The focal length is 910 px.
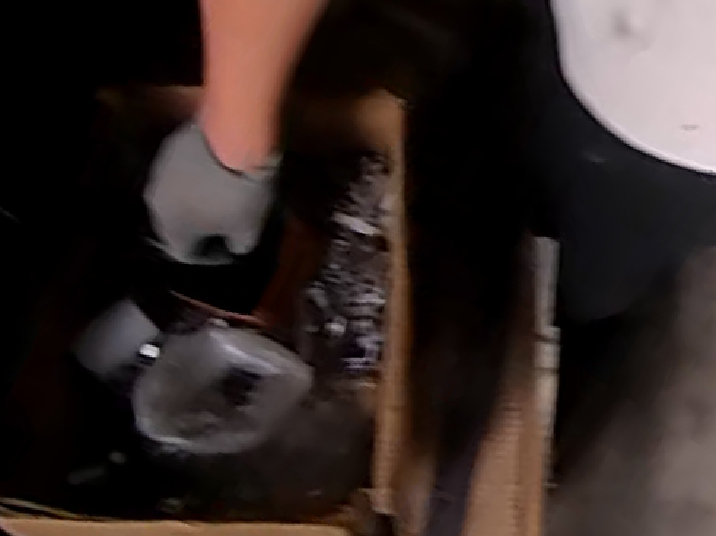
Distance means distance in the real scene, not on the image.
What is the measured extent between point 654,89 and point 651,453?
992 mm

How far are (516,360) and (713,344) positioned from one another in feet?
1.927

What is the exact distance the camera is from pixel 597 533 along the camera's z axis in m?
1.314

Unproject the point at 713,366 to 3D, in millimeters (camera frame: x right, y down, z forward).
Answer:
(528, 146, 1329)

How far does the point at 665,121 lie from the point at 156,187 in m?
0.370

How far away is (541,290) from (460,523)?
23.8 cm

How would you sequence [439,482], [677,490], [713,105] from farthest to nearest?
[677,490] → [439,482] → [713,105]

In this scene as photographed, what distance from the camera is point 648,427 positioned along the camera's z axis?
133.5 centimetres

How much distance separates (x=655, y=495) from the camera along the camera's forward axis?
131.5 cm

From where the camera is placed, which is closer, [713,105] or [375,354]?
[713,105]

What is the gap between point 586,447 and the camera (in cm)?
134.0

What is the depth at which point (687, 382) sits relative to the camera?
1.337 metres

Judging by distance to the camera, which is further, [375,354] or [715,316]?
[715,316]

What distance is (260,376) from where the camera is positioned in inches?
29.40

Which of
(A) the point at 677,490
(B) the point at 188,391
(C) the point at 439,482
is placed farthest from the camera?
(A) the point at 677,490

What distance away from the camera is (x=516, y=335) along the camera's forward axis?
88.7 centimetres

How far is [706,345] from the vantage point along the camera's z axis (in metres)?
1.335

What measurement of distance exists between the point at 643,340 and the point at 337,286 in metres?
0.707

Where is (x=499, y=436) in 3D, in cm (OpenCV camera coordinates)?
(13.4, 16.0, 85.8)

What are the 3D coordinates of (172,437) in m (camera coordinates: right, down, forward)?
(-0.143, 0.131, 0.707)

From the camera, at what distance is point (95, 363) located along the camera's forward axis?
76.4cm

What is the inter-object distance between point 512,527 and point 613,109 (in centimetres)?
47.5
